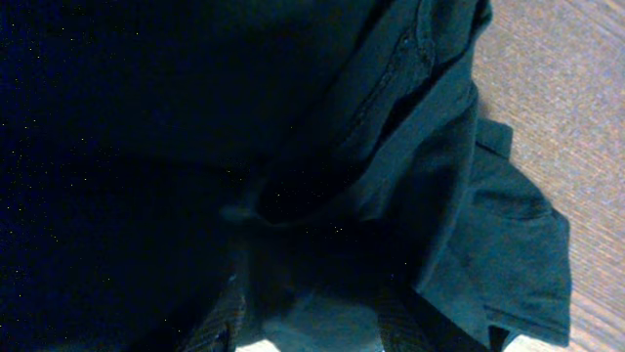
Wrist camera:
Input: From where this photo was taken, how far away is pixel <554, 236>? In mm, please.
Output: 172 mm.
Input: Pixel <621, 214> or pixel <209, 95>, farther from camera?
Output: Pixel <621, 214>.
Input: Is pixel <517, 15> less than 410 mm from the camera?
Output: Yes.
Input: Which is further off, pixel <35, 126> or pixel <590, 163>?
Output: Pixel <590, 163>.
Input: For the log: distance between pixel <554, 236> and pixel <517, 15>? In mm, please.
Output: 121 mm.
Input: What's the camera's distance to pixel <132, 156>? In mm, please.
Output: 157 mm.
